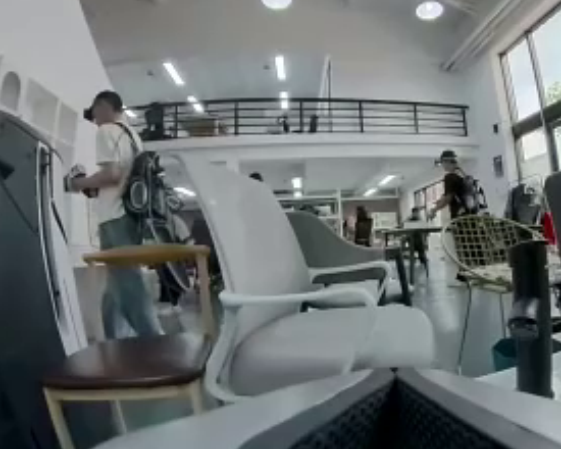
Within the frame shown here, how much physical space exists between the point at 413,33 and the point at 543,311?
692.0 cm

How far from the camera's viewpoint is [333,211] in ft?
19.057

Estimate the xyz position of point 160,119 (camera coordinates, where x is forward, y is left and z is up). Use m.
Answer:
(5.556, 2.191, 1.813)

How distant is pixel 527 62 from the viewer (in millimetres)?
3966

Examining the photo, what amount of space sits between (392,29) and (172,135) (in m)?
4.683

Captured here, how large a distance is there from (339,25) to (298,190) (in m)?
3.420

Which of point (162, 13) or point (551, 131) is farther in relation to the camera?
point (162, 13)

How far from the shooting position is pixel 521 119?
4.369 metres

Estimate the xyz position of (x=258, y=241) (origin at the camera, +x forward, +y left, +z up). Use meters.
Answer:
(0.799, 0.056, -0.043)

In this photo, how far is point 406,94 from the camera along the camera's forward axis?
5561 mm

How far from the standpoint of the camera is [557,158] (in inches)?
145.14

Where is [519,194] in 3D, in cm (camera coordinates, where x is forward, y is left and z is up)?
(404.9, -385.0, 50.3)

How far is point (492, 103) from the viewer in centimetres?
469.1

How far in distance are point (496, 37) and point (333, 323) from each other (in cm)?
618.2

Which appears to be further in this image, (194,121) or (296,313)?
(194,121)

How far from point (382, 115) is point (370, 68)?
39.15 inches

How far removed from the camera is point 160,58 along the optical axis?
5.602 meters

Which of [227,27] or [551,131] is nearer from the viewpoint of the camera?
[551,131]

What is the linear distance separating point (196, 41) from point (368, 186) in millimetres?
4431

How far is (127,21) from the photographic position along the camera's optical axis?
5.421 metres

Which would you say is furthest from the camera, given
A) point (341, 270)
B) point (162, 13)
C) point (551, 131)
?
point (162, 13)

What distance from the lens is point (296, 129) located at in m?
5.950

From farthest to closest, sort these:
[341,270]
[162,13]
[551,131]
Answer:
1. [162,13]
2. [551,131]
3. [341,270]
